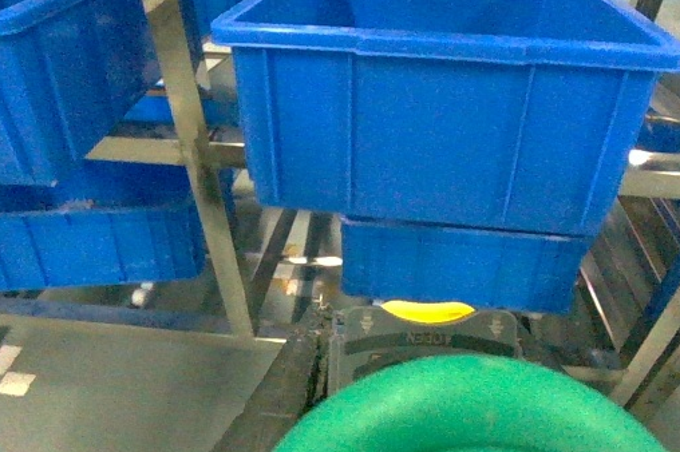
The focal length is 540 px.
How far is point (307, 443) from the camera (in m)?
0.068
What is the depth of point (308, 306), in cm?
128.0
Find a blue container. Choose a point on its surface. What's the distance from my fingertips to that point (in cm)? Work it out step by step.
Where the fingertips would meet: pixel (408, 323), depth ≈ 10.1 cm
Blue container: pixel (416, 86), depth ≈ 42.0 cm
Ahead = object depth - fingertip depth = 42.0 - 10.1 = 31.9 cm
Right of the fingertips ≈ 3.5 cm
Down from the fingertips ≈ -11.5 cm
Total distance = √(ahead² + right² + down²) = √(31.9² + 3.5² + (-11.5)²) = 34.1 cm
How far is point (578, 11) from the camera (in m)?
0.614
